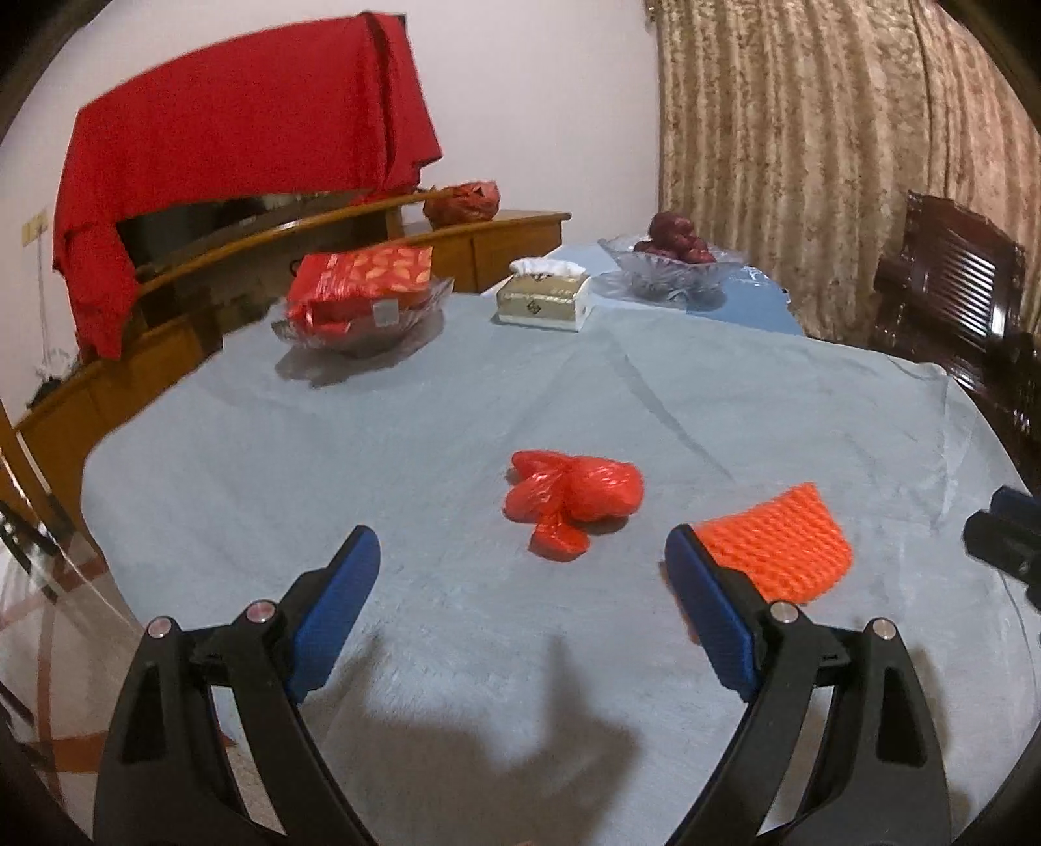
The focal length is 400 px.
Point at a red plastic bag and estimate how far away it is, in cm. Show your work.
Position in the image: (558, 492)
Edge pixels: (507, 497), (626, 516)
Span in pixels = √((626 − 507)² + (516 − 497)²) = 121 px
True span ≈ 7.6 cm
Distance = focal length × true span ÷ span in pixels = 400 × 7.6 ÷ 121 = 25.1 cm
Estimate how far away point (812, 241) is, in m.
1.566
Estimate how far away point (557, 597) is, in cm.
21.2
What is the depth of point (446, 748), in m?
0.140
